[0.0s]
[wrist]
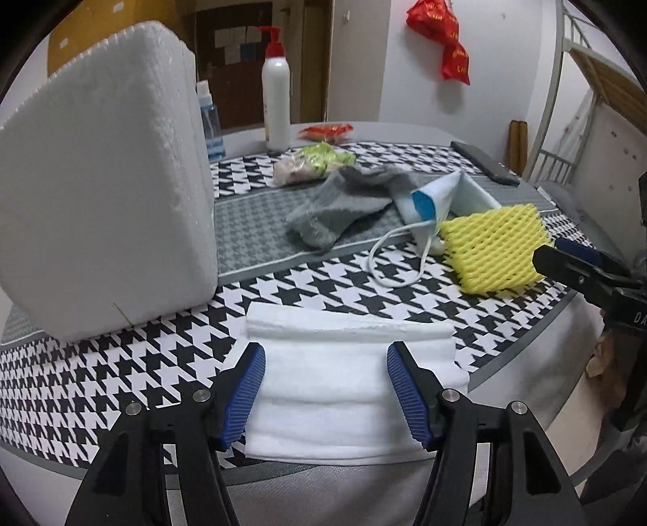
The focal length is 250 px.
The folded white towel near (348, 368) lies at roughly 123 mm from the camera.
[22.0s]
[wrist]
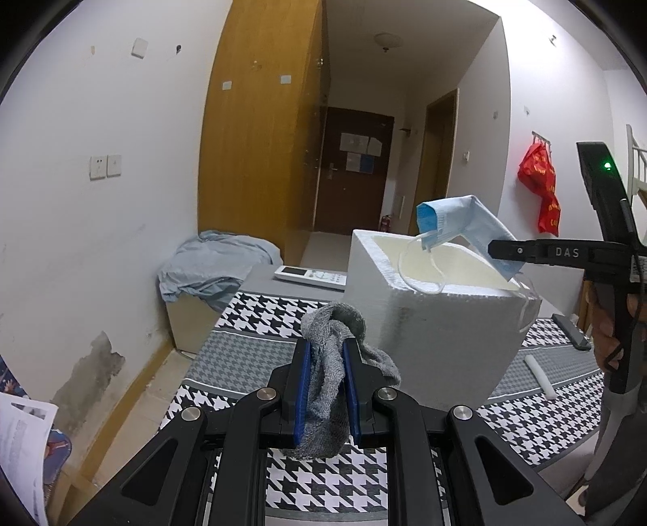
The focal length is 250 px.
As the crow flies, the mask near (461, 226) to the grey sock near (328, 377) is 207 mm.
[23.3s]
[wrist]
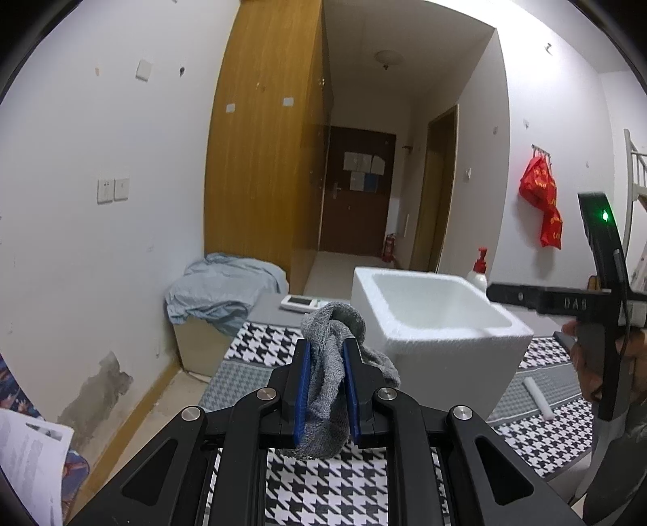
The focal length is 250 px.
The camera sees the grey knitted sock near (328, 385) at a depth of 93 mm.
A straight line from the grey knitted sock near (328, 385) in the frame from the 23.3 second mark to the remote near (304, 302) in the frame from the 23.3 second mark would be 465 mm long.
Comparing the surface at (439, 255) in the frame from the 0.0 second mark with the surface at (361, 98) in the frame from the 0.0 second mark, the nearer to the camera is the surface at (439, 255) in the frame from the 0.0 second mark.
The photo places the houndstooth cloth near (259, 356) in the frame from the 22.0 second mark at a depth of 311 mm.
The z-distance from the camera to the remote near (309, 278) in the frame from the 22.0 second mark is 522 mm.
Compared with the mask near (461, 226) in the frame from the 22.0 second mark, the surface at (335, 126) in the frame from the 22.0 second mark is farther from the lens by 3109 mm.
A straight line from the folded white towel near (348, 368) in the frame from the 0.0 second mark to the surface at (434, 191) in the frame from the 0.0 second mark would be 138 mm long.
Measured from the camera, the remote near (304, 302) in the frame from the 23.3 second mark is 555 mm away.
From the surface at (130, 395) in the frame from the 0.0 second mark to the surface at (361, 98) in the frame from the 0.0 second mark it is 1698 mm.
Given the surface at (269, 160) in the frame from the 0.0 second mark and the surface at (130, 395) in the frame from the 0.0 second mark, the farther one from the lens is the surface at (269, 160) in the frame from the 0.0 second mark.
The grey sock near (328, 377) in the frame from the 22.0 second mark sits 97 mm from the camera.
